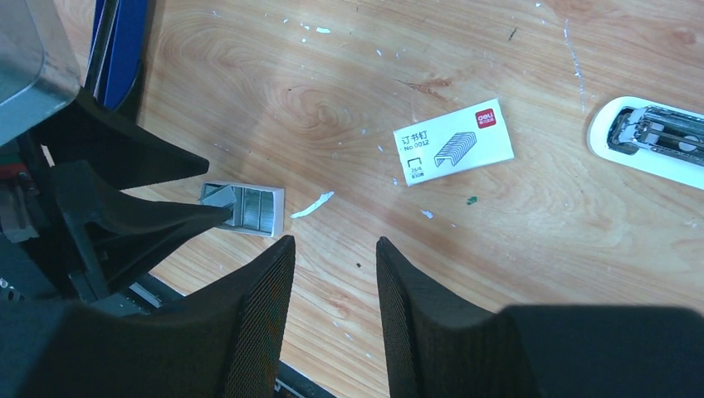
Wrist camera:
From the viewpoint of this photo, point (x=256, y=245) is 9.6 in away.
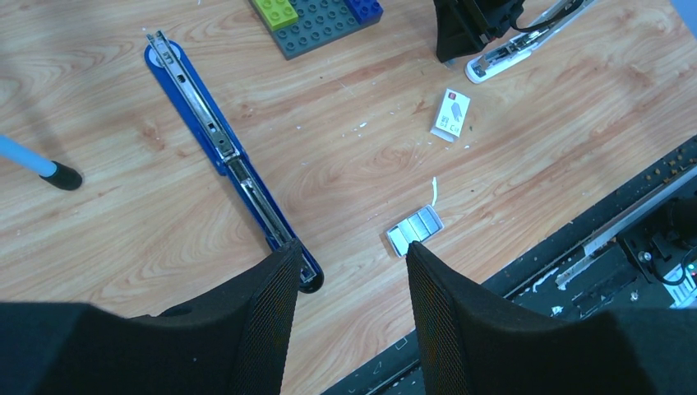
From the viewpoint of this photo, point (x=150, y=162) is 12.9 in away.
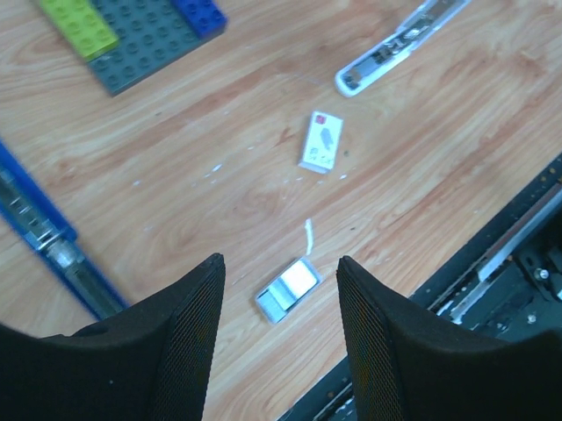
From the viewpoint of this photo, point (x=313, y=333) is 13.6 in away.
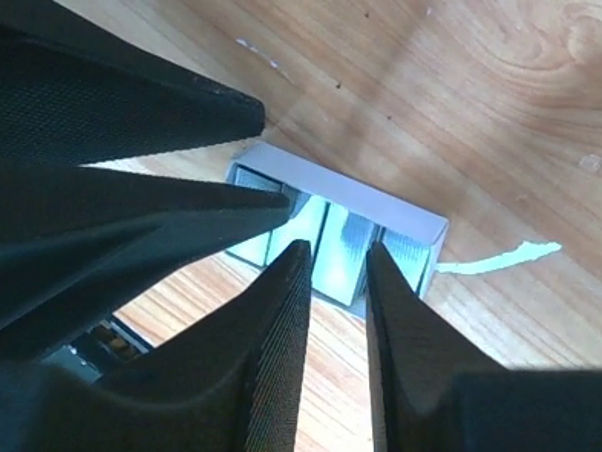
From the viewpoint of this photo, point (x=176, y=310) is 8.8 in away.
